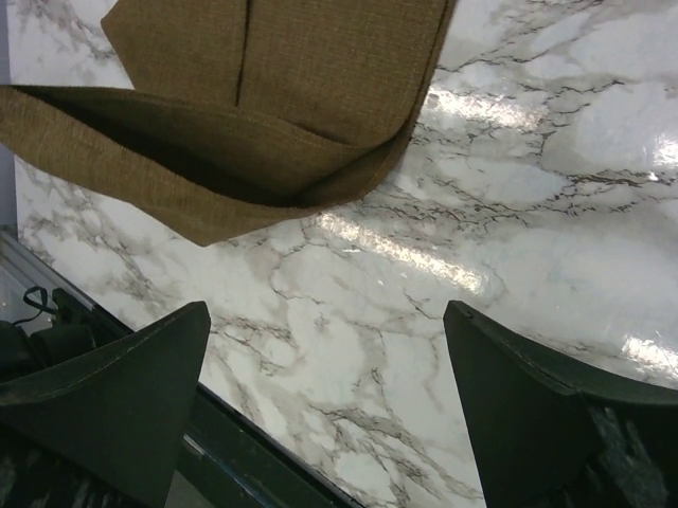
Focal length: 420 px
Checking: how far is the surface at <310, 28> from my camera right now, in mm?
297 mm

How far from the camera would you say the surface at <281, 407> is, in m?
0.387 m

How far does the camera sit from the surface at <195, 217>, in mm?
272 mm

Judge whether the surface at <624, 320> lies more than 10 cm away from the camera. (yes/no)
Yes

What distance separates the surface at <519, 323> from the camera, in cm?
25.7 cm

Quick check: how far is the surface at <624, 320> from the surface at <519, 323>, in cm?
5.5 cm

